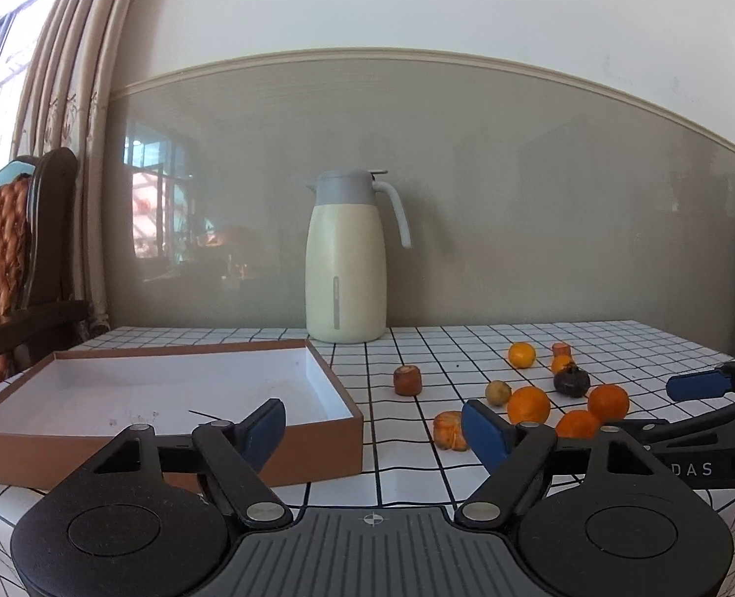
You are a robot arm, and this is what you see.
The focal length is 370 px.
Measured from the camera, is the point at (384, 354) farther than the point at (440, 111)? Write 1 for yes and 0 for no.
0
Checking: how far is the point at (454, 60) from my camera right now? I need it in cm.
63.8
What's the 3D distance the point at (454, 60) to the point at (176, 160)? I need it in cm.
61.5
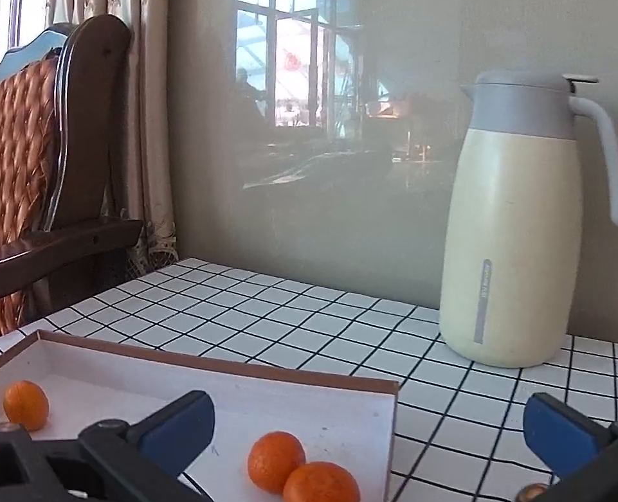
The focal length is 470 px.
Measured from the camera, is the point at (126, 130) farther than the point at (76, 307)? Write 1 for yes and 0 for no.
1
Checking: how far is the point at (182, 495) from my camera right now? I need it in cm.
6.4
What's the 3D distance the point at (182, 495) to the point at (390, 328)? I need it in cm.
45.4
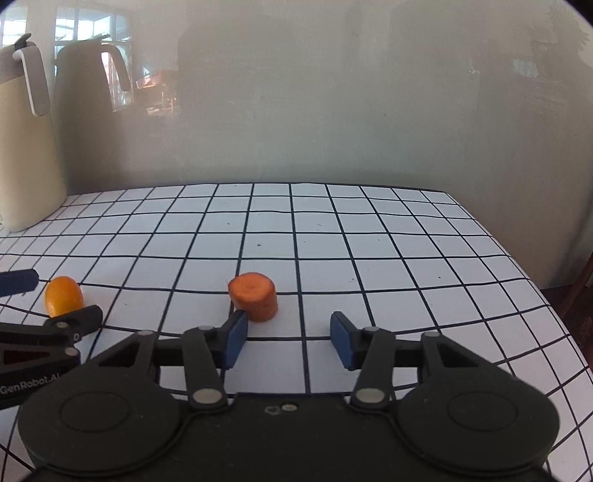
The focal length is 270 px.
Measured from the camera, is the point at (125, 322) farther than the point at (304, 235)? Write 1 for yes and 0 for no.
0
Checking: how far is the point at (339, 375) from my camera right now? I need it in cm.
13.2
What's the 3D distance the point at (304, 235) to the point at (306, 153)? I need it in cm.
17.6
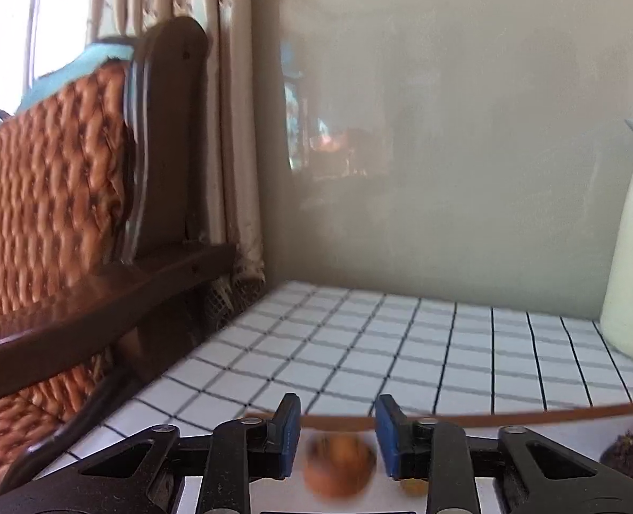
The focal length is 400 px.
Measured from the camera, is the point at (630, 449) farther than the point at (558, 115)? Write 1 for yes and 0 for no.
0
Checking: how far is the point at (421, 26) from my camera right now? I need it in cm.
45.5
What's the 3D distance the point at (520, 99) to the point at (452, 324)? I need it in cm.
30.2
